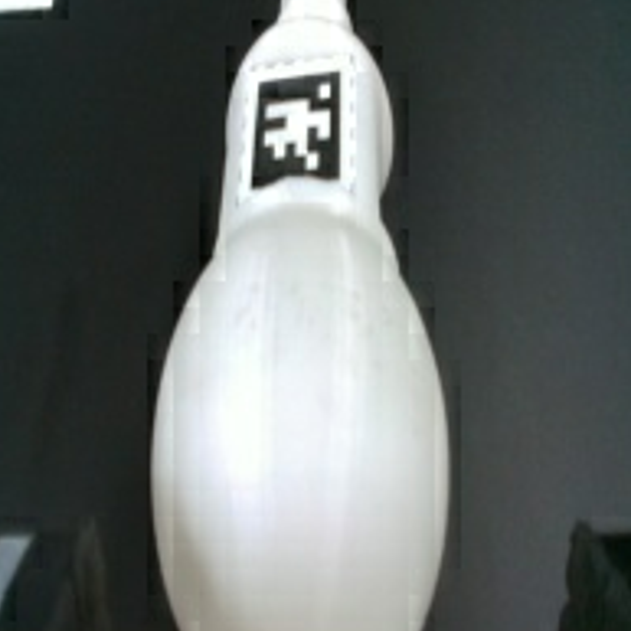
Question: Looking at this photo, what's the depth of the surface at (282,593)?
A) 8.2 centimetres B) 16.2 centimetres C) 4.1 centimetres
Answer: A

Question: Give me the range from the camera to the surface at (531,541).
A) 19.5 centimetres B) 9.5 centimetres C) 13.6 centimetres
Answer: C

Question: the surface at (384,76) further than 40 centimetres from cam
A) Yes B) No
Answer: B

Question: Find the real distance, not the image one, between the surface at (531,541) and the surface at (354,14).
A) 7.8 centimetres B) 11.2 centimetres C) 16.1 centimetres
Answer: B

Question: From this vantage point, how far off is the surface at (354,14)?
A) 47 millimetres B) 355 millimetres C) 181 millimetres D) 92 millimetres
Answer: C

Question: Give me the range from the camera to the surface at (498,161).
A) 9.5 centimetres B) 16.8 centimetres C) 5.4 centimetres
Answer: B

